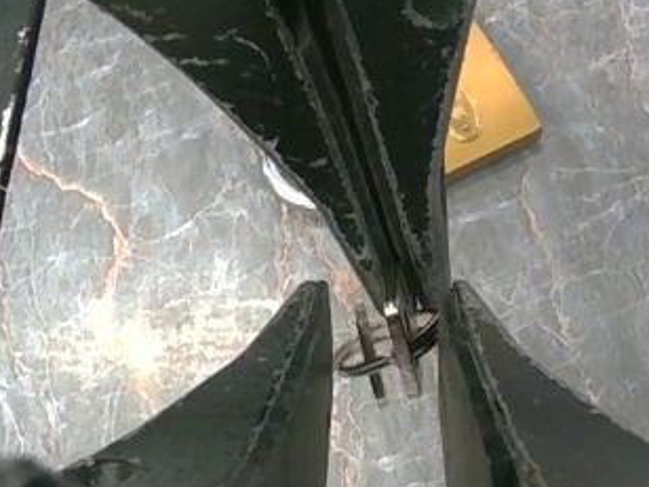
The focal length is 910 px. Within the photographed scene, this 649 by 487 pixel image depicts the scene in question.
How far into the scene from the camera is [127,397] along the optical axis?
32.8cm

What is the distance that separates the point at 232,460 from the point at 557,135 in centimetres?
28.5

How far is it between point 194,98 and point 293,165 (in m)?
0.251

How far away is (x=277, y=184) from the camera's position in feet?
1.125

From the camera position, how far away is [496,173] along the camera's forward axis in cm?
33.9

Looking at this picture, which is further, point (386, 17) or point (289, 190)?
point (289, 190)

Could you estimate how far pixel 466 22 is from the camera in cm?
10.6

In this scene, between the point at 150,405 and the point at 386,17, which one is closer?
the point at 386,17

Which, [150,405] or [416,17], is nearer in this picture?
[416,17]

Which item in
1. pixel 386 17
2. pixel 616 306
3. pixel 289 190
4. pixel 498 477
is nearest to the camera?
pixel 498 477

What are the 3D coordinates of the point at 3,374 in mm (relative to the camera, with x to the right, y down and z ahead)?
(-114, 46, 337)

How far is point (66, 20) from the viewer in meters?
0.393

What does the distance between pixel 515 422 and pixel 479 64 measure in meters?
0.268

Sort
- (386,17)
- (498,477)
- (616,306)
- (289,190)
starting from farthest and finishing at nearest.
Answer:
(289,190) > (616,306) > (386,17) > (498,477)

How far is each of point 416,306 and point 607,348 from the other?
17.5 cm

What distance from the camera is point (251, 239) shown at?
0.343 m

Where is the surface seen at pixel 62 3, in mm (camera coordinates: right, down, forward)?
(-112, -104, 396)

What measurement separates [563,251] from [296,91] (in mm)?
228

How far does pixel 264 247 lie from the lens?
0.341 meters

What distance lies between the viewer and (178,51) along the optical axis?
0.351ft

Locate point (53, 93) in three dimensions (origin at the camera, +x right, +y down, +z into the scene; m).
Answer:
(-0.110, -0.062, 0.380)

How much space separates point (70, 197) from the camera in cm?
36.0
